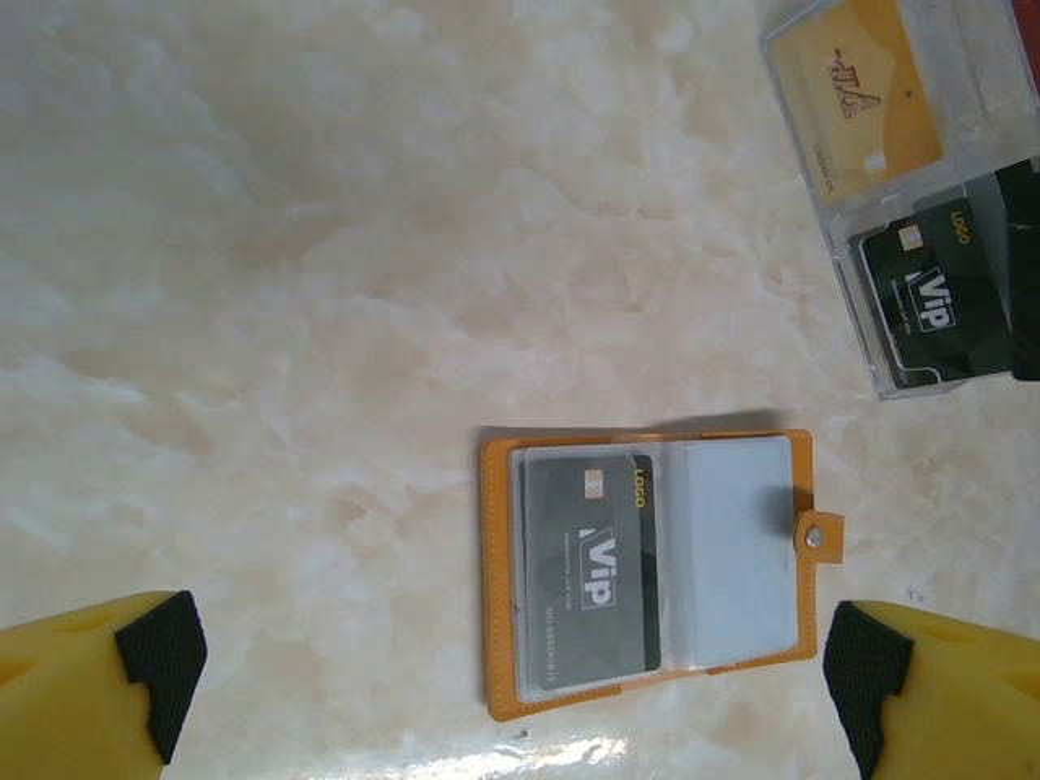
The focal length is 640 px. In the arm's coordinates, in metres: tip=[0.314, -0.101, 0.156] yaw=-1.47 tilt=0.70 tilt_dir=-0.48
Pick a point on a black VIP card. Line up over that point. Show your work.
Black VIP card: pixel (590, 520)
Where the gripper would land: (340, 536)
Gap right in the picture ≈ 0.094 m
Gap up in the picture ≈ 0.005 m
Picture right, in the arm's axes = (cos(yaw), sin(yaw)) = (cos(-1.47), sin(-1.47)) = (0.101, -0.995)
Picture up, in the arm's axes = (-sin(yaw), cos(yaw)) = (0.995, 0.101)
Move = gap right * picture right + gap up * picture up = 0.094 * (0.101, -0.995) + 0.005 * (0.995, 0.101) = (0.014, -0.093) m
Goal = tip + move = (0.314, -0.101) + (0.014, -0.093) = (0.328, -0.194) m
Distance to move = sqrt(0.014^2 + (-0.093)^2) = 0.094 m
Lined up before moving (within 0.02 m)? 0.094 >= 0.02, so no
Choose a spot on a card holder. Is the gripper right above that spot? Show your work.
Card holder: pixel (652, 559)
Where the gripper would land: (340, 536)
Gap right in the picture ≈ 0.121 m
Gap up in the picture ≈ -0.012 m
Picture right, in the arm's axes = (cos(yaw), sin(yaw)) = (cos(-1.47), sin(-1.47)) = (0.101, -0.995)
Picture up, in the arm's axes = (-sin(yaw), cos(yaw)) = (0.995, 0.101)
Move = gap right * picture right + gap up * picture up = 0.121 * (0.101, -0.995) + (-0.012) * (0.995, 0.101) = (0.000, -0.122) m
Goal = tip + move = (0.314, -0.101) + (0.000, -0.122) = (0.314, -0.223) m
Distance to move = sqrt(0.000^2 + (-0.122)^2) = 0.122 m
Lined up (within 0.02 m)? 0.122 >= 0.02, so no
